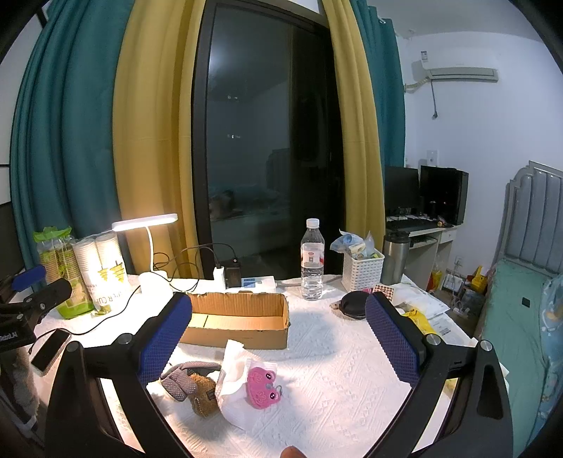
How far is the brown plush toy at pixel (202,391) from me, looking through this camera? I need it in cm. 25.6
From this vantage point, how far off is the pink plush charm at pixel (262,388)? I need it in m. 0.282
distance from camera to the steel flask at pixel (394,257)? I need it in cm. 57.9
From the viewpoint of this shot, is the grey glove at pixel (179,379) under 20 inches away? Yes.
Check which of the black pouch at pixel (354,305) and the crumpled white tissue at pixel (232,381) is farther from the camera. black pouch
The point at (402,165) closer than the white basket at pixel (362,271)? No.
